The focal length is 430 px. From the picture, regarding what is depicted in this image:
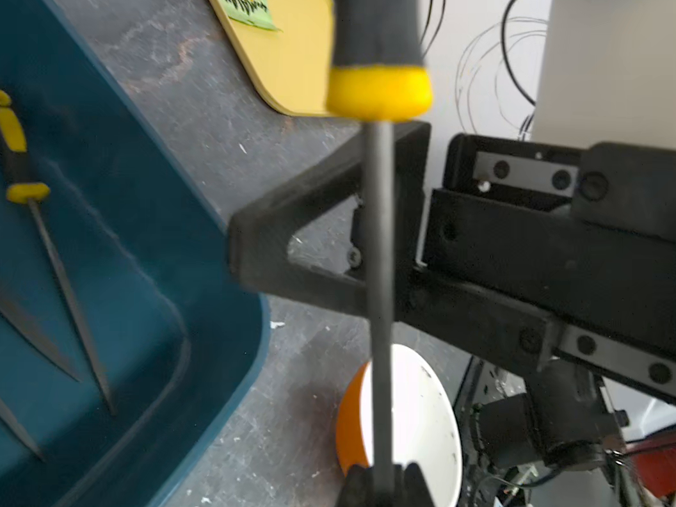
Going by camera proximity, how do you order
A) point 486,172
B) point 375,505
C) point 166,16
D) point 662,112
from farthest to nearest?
point 166,16, point 486,172, point 662,112, point 375,505

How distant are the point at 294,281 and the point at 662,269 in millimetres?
92

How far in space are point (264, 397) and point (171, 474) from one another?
0.416 feet

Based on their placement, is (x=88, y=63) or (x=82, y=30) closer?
(x=88, y=63)

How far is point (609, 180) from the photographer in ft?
0.332

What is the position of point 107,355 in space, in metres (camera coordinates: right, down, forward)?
(-0.118, 0.049, 0.238)

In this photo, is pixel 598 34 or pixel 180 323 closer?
pixel 598 34

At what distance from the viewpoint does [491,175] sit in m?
0.138

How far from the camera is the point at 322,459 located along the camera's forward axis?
0.314 m

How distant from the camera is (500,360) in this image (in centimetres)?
13.2

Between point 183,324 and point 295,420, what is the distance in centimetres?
10.3

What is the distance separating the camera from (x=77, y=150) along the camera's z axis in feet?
0.829

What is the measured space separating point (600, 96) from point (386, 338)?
94 millimetres

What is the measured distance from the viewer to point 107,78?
232mm

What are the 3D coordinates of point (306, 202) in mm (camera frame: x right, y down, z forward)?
(-7, -12, 105)

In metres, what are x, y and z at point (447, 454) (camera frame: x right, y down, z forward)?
(0.090, 0.152, 0.346)

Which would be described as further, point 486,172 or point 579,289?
point 486,172

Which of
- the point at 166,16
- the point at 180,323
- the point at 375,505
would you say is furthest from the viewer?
the point at 166,16

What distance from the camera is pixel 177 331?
0.266 metres

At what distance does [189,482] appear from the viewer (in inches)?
9.69

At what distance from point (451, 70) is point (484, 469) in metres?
0.528

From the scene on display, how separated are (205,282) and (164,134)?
0.446ft

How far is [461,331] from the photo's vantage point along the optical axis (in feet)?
0.456
